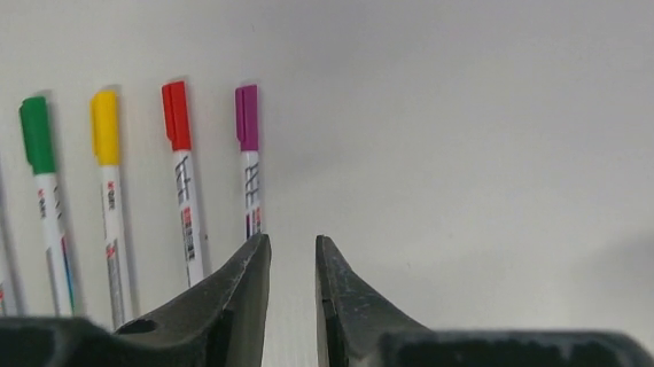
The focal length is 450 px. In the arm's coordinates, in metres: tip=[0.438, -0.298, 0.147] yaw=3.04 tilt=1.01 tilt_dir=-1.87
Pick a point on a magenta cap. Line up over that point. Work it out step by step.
Magenta cap: pixel (247, 95)
Where the gripper would land: (251, 243)
Offset right in the image ~ -0.006 m
Offset up in the image ~ 0.089 m
Image right, in the arm's axes = (cos(yaw), sin(yaw)) = (cos(3.04), sin(3.04)) = (-0.995, 0.101)
Image up, in the arm's axes = (-sin(yaw), cos(yaw)) = (-0.101, -0.995)
Move = offset right * image right + offset up * image up = -0.006 * (-0.995, 0.101) + 0.089 * (-0.101, -0.995) = (-0.003, -0.089) m
New position = tip + move = (0.438, -0.298) + (-0.003, -0.089) = (0.435, -0.387) m
Distance to move = sqrt((-0.003)**2 + (-0.089)**2) = 0.089 m
Lined up to begin with (within 0.02 m)? 0.089 >= 0.02, so no
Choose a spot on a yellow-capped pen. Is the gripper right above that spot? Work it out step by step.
Yellow-capped pen: pixel (103, 104)
Where the gripper would land: (251, 243)
Offset right in the image ~ -0.085 m
Offset up in the image ~ 0.077 m
Image right, in the arm's axes = (cos(yaw), sin(yaw)) = (cos(3.04), sin(3.04)) = (-0.995, 0.101)
Image up, in the arm's axes = (-sin(yaw), cos(yaw)) = (-0.101, -0.995)
Move = offset right * image right + offset up * image up = -0.085 * (-0.995, 0.101) + 0.077 * (-0.101, -0.995) = (0.077, -0.085) m
New position = tip + move = (0.438, -0.298) + (0.077, -0.085) = (0.515, -0.383) m
Distance to move = sqrt(0.077**2 + (-0.085)**2) = 0.115 m
Lined up (within 0.02 m)? 0.115 >= 0.02, so no
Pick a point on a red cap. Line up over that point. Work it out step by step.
Red cap: pixel (172, 91)
Where the gripper would land: (251, 243)
Offset right in the image ~ -0.049 m
Offset up in the image ~ 0.087 m
Image right, in the arm's axes = (cos(yaw), sin(yaw)) = (cos(3.04), sin(3.04)) = (-0.995, 0.101)
Image up, in the arm's axes = (-sin(yaw), cos(yaw)) = (-0.101, -0.995)
Move = offset right * image right + offset up * image up = -0.049 * (-0.995, 0.101) + 0.087 * (-0.101, -0.995) = (0.040, -0.092) m
New position = tip + move = (0.438, -0.298) + (0.040, -0.092) = (0.478, -0.390) m
Distance to move = sqrt(0.040**2 + (-0.092)**2) = 0.100 m
Lined up to begin with (within 0.02 m)? 0.100 >= 0.02, so no
